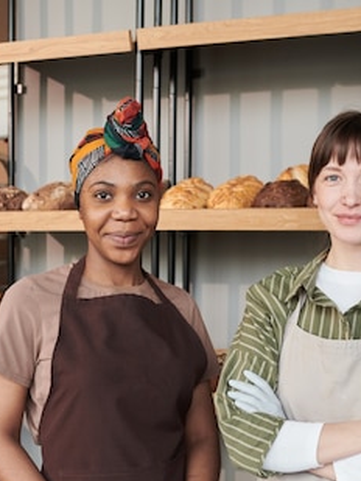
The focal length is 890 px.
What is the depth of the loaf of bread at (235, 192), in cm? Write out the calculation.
Edge pixels: (211, 192), (260, 192)
Physical size ≈ 12.7 cm
Apparent size = 260 − 211 = 49 px
Distance = focal length × physical size / apparent size = 890 × 12.7 / 49 = 230.7 cm
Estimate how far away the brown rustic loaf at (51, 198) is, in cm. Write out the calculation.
Edge pixels: (22, 201), (74, 199)
Physical size ≈ 14.7 cm
Apparent size = √((74 − 22)² + (201 − 199)²) = 52 px
Distance = focal length × physical size / apparent size = 890 × 14.7 / 52 = 251.6 cm
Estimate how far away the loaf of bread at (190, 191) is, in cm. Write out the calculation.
Edge pixels: (163, 193), (211, 193)
Physical size ≈ 12.8 cm
Apparent size = 211 − 163 = 48 px
Distance = focal length × physical size / apparent size = 890 × 12.8 / 48 = 237.3 cm
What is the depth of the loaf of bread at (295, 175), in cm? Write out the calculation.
Edge pixels: (276, 178), (308, 178)
Physical size ≈ 8.5 cm
Apparent size = 308 − 276 = 32 px
Distance = focal length × physical size / apparent size = 890 × 8.5 / 32 = 236.4 cm
